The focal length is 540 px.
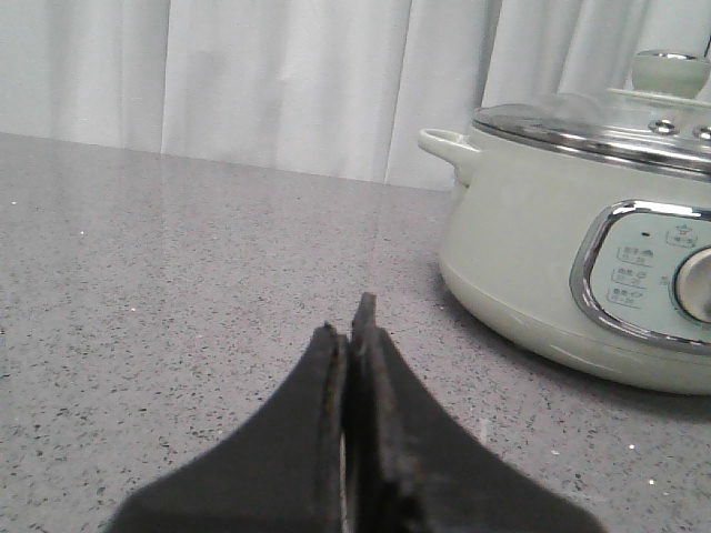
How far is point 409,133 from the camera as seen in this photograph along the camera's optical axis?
765 millimetres

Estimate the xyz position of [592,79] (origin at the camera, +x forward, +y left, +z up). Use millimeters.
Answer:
(748, -322, 222)

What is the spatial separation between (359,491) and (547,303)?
251 millimetres

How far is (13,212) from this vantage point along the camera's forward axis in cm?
47.8

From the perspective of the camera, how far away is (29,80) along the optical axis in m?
0.728

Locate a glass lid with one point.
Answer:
(622,117)

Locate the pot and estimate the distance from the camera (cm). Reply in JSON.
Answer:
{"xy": [578, 245], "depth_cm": 29.7}

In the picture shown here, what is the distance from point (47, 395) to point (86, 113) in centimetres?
59.6

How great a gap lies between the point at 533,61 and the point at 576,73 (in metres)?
0.061

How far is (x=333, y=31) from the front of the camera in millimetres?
718

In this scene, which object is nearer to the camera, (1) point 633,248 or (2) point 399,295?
(1) point 633,248

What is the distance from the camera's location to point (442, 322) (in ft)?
1.240

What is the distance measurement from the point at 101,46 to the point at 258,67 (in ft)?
0.658

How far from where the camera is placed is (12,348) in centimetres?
28.5

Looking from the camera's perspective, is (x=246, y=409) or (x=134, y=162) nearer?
(x=246, y=409)

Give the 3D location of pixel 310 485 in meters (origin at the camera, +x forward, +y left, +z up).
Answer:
(0.060, 0.005, -0.027)

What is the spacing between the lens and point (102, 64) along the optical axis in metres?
0.721

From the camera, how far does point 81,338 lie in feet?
0.992

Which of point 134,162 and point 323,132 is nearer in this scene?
point 134,162
